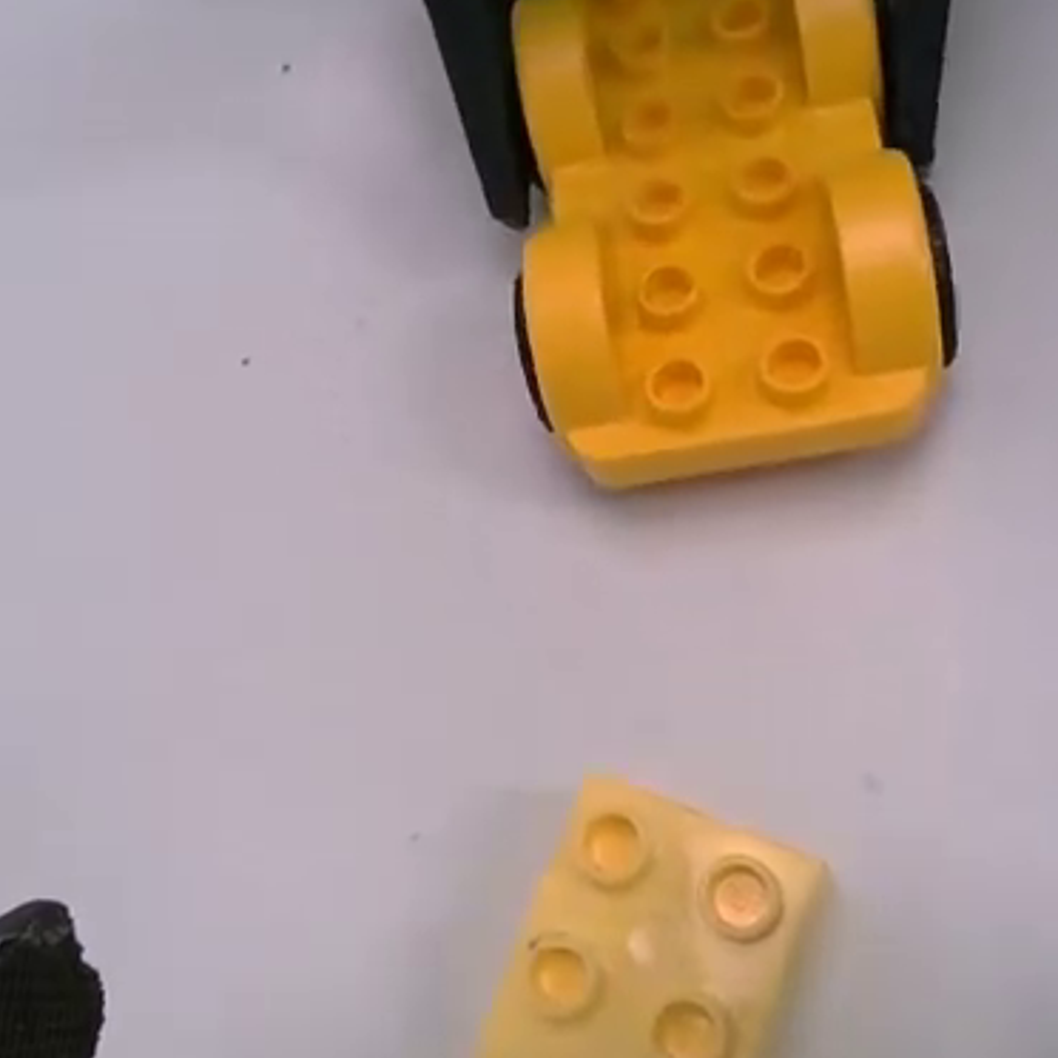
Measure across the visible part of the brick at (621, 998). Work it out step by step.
Actual size ≈ 3.2 cm
Edges: (510, 957), (768, 1054)
Apparent size = √((768 - 510)² + (1054 - 957)²) = 276 px
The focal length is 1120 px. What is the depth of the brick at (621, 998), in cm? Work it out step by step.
Distance = focal length · actual size / apparent size = 1120 · 3.2 / 276 = 13.0 cm
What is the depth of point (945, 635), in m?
0.157
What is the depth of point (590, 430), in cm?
15.9
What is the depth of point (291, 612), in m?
0.183
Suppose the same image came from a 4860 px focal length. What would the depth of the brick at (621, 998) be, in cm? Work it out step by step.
Distance = focal length · actual size / apparent size = 4860 · 3.2 / 276 = 56.3 cm
